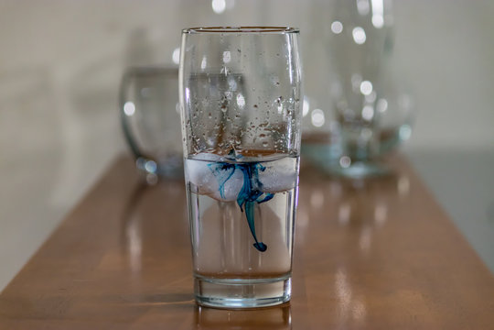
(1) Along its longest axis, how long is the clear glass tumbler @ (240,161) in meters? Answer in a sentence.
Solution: That's around 0.147 m.
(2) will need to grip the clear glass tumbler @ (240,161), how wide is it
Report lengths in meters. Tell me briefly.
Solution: Just about 0.060 m.
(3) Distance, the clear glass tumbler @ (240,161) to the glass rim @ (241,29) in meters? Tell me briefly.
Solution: About 0.069 m apart.
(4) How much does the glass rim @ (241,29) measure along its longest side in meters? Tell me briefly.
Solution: Roughly 0.062 m.
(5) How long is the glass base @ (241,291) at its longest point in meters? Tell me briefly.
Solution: 0.052 m, roughly.
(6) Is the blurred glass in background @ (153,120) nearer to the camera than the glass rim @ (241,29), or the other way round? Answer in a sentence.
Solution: It looks like the glass rim is nearer.
